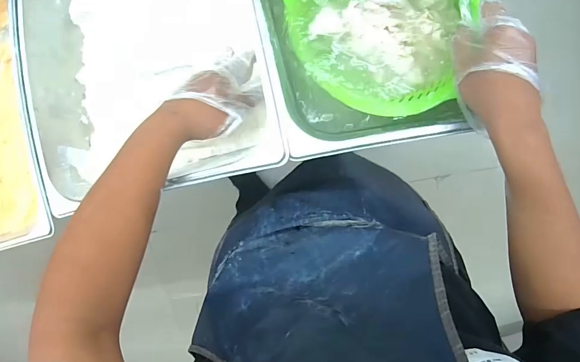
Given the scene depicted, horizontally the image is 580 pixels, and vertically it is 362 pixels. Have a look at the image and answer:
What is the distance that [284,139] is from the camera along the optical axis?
0.379 meters

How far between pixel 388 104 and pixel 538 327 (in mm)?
294

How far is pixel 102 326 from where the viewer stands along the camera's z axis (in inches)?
10.08

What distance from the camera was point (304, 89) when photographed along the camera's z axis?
43.2 cm

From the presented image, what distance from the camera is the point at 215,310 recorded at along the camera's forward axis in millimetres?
366

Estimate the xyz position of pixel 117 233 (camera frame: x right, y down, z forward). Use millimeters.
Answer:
(-143, 40, 282)

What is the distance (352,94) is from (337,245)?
18.0 centimetres

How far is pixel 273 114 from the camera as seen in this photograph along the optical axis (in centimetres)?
37.4

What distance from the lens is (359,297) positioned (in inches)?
12.13

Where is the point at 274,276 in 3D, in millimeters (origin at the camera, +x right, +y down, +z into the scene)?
(-16, 98, 371)

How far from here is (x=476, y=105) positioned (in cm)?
29.2

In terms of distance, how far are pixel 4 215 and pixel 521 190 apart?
808mm

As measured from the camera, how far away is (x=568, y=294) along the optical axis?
0.898ft

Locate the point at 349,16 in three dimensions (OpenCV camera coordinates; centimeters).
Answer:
(6.9, -19.4, 40.1)

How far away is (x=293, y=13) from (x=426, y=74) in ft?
0.559

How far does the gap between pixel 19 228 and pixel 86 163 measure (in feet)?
0.704

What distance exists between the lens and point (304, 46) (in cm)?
41.8
